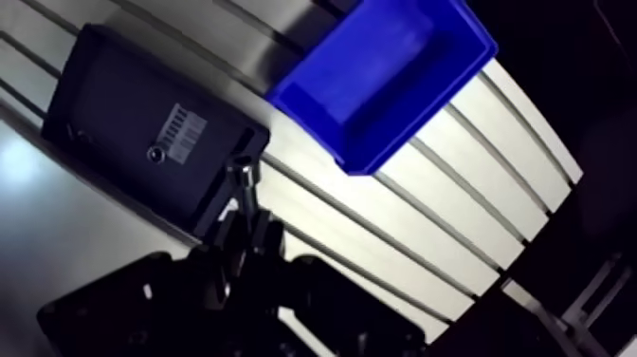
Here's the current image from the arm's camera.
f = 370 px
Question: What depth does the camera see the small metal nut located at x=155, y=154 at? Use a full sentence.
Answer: The small metal nut located at x=155, y=154 sits 32.8 centimeters from the camera.

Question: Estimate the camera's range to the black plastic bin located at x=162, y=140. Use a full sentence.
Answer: The distance from the camera to the black plastic bin located at x=162, y=140 is 32.7 centimeters.

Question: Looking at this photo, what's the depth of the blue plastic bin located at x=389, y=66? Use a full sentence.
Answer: The photo places the blue plastic bin located at x=389, y=66 at a depth of 32.5 centimeters.

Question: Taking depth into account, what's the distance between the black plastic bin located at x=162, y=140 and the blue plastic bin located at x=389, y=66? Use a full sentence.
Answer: The actual distance between the black plastic bin located at x=162, y=140 and the blue plastic bin located at x=389, y=66 is close to 22.7 centimeters.

